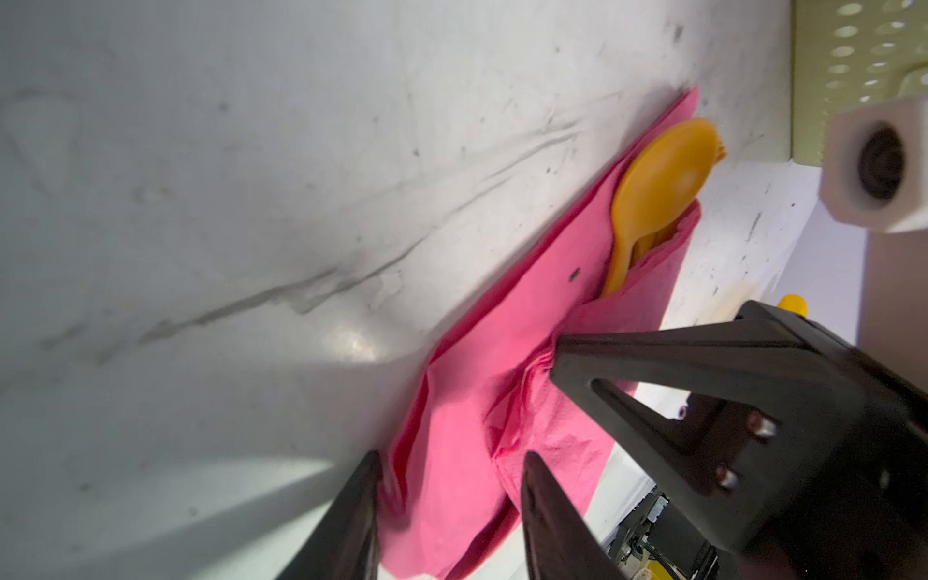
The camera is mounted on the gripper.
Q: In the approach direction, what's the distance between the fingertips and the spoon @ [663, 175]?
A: 6 centimeters
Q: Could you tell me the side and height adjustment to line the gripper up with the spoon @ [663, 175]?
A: 8 centimeters right, then 7 centimeters up
